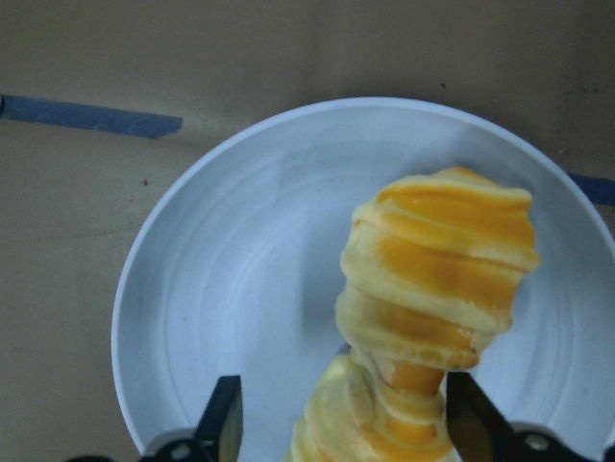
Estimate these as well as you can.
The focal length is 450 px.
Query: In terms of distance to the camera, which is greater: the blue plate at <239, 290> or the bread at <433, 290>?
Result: The blue plate.
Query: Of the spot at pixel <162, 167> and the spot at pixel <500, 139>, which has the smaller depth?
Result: The spot at pixel <500, 139>.
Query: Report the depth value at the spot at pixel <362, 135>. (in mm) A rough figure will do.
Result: 167mm.
